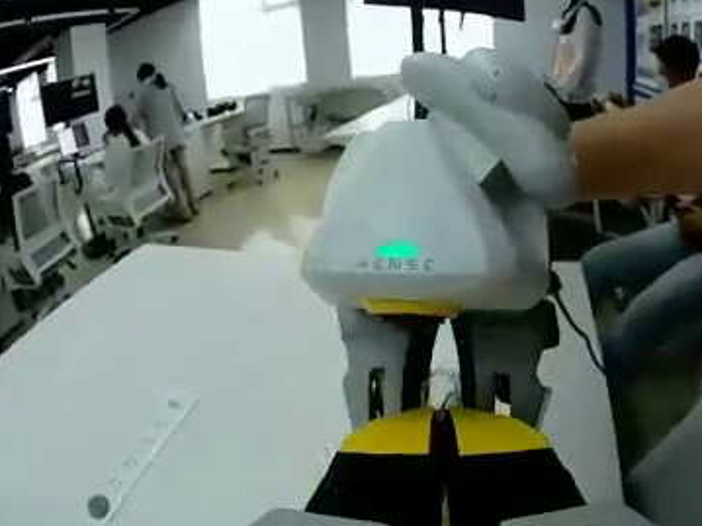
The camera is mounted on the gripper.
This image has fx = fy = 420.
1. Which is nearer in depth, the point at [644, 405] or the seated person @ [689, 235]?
seated person @ [689, 235]
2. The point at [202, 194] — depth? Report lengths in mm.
4292
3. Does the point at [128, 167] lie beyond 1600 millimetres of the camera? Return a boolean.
True
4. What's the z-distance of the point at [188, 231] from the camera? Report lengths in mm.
3412
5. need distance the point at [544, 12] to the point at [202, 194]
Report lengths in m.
4.211
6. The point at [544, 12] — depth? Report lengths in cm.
348.5
